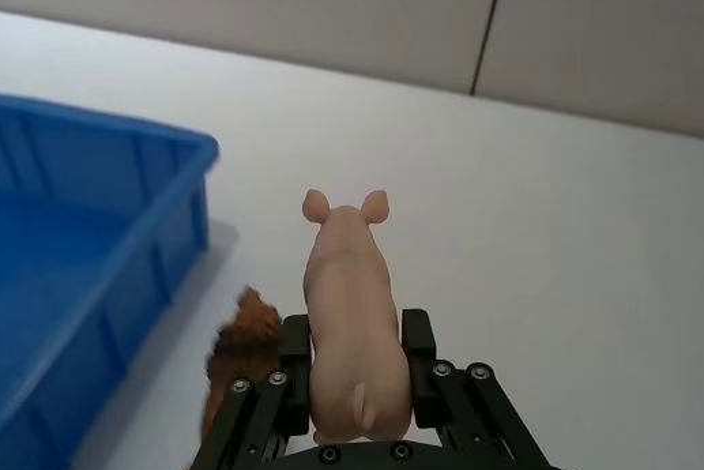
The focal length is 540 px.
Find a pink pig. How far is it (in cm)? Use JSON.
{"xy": [360, 378], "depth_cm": 14.5}
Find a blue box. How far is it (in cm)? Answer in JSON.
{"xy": [57, 220], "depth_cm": 34.4}
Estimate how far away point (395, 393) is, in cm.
14.4
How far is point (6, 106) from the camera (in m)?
0.321
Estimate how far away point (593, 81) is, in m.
0.508
